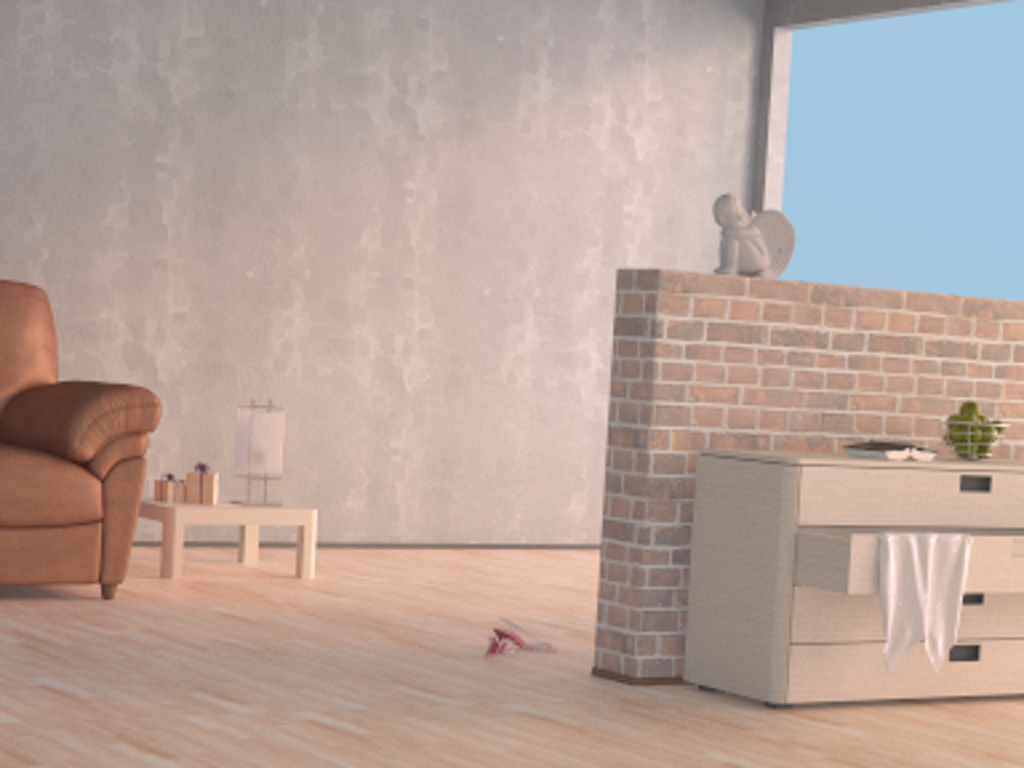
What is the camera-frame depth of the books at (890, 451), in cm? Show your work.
Opposite edges: (845, 447), (936, 455)
Actual span across the view ≈ 23.4 cm
Span in the image = sqrt((936 - 845)^2 + (455 - 447)^2) = 91 px
Focal length ≈ 2360 px
Depth = focal length * actual span / span in the image = 2360 * 23.4 / 91 = 606.9 cm
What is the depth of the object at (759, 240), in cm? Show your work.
Opposite edges: (730, 194), (730, 276)
Actual span across the view ≈ 21.6 cm
Span in the image = 276 - 194 = 82 px
Depth = focal length * actual span / span in the image = 2360 * 21.6 / 82 = 621.7 cm
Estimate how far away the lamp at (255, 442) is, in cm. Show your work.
Opposite edges: (258, 405), (258, 481)
Actual span across the view ≈ 26.8 cm
Span in the image = 481 - 405 = 76 px
Depth = focal length * actual span / span in the image = 2360 * 26.8 / 76 = 832.2 cm
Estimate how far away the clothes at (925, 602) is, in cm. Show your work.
Opposite edges: (937, 534), (937, 670)
Actual span across the view ≈ 32.8 cm
Span in the image = 670 - 534 = 136 px
Depth = focal length * actual span / span in the image = 2360 * 32.8 / 136 = 569.2 cm
